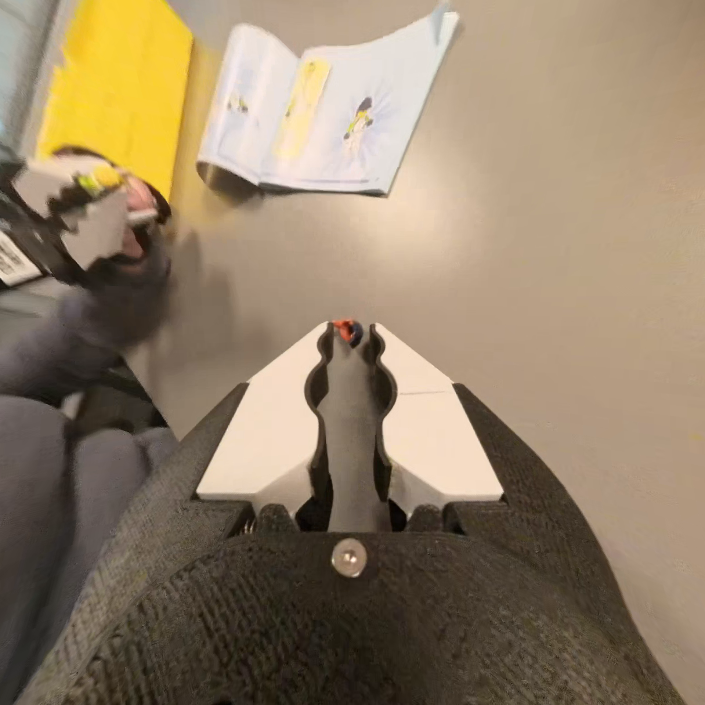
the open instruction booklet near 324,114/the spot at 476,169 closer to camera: the spot at 476,169
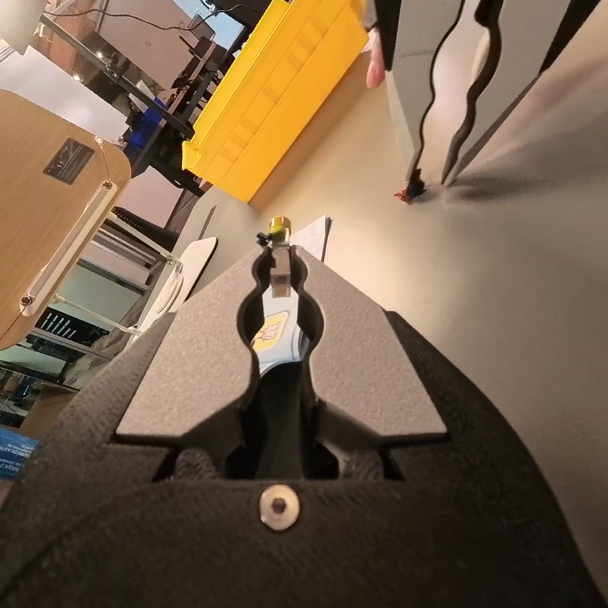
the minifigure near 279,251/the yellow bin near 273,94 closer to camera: the minifigure
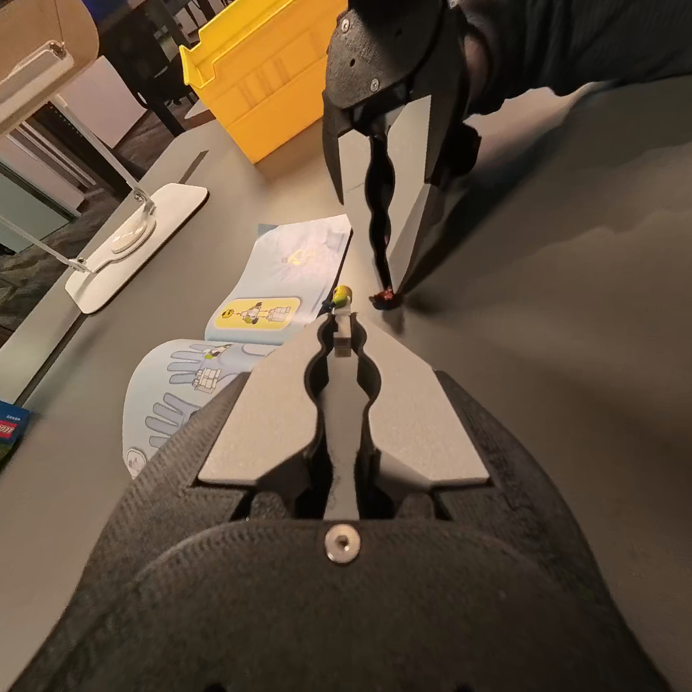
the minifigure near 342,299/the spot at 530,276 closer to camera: the minifigure near 342,299
